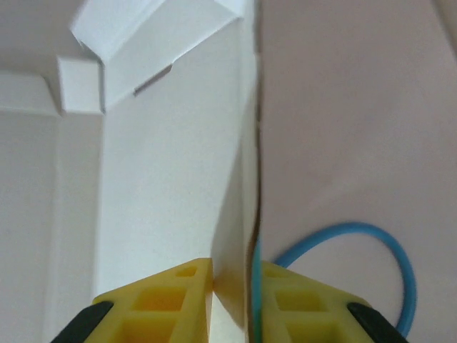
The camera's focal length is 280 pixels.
[request] how far left or right do the fingers have to go to be in line with the looped blue tube
Answer in metres. No need to be exact.
[reply] 0.04 meters right, approximately.
[request] Quick check: fingertips to the looped blue tube, along the approach axis, how far in metres? No need to be exact.
[reply] Approx. 0.09 meters.
